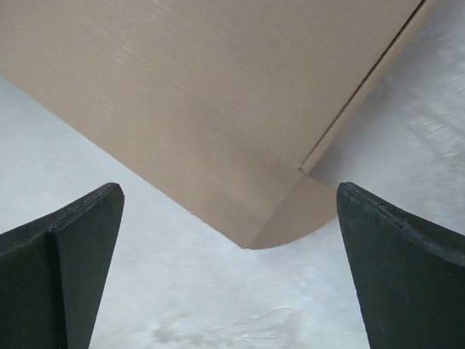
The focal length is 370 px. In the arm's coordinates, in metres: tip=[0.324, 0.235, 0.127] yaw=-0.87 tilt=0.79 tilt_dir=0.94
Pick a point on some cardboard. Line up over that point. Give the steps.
Cardboard: pixel (203, 50)
Spot straight below the gripper: (252, 165)
Error right in the image ~ -0.026 m
Error up in the image ~ 0.062 m
Image right, in the arm's axes = (cos(yaw), sin(yaw)) = (cos(-0.87), sin(-0.87)) = (0.645, -0.764)
Image up, in the arm's axes = (-sin(yaw), cos(yaw)) = (0.764, 0.645)
Move = error right * image right + error up * image up = -0.026 * (0.645, -0.764) + 0.062 * (0.764, 0.645) = (0.031, 0.060) m
Goal = tip + move = (0.324, 0.235) + (0.031, 0.060) = (0.355, 0.295) m
Distance to move = sqrt(0.031**2 + 0.060**2) = 0.068 m
Lined up before moving (within 0.02 m)? 0.068 >= 0.02, so no
